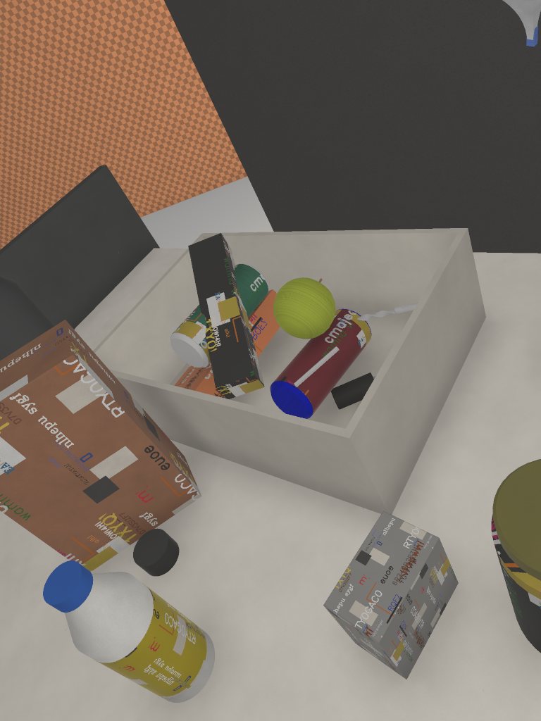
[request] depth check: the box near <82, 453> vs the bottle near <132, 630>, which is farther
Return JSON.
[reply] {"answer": "box"}
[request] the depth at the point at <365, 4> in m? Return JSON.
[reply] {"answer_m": 0.870}
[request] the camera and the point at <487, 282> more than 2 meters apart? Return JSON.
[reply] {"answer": false}
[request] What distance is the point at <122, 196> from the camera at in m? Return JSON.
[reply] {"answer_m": 1.033}
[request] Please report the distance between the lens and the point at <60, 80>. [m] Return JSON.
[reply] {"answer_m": 2.920}
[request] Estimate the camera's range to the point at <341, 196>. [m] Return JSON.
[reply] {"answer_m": 1.196}
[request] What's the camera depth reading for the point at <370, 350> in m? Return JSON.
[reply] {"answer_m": 0.637}
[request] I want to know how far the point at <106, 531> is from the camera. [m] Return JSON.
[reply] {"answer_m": 0.559}
